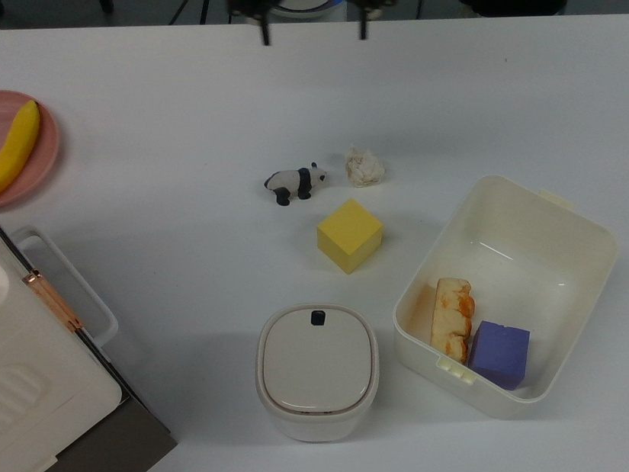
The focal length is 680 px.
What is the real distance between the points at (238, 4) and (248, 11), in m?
0.017
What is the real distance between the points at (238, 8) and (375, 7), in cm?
12.4
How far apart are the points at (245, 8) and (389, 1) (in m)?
0.129
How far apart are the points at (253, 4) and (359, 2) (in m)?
0.095
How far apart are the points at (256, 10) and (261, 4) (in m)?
0.008
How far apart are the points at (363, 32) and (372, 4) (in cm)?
3.7
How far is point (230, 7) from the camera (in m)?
0.602
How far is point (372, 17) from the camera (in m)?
0.632
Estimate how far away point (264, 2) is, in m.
0.593
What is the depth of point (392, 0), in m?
0.607
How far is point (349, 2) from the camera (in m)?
0.599
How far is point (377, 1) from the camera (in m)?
0.614
